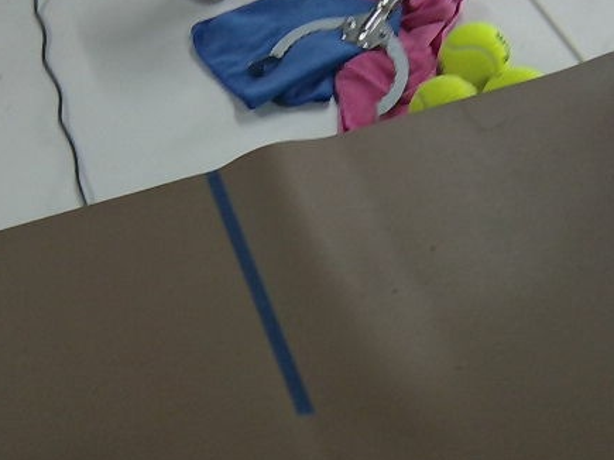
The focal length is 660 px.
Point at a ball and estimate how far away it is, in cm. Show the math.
Location: (476, 48)
Opposite edges: (446, 39), (504, 65)
Size in the image = sqrt((504 - 446)^2 + (65 - 39)^2) = 64 px
True size ≈ 7.1 cm
Depth = focal length * true size / size in the image = 660 * 7.1 / 64 = 73.2 cm
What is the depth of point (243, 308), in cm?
43.6
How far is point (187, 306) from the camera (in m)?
0.43
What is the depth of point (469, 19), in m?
0.76
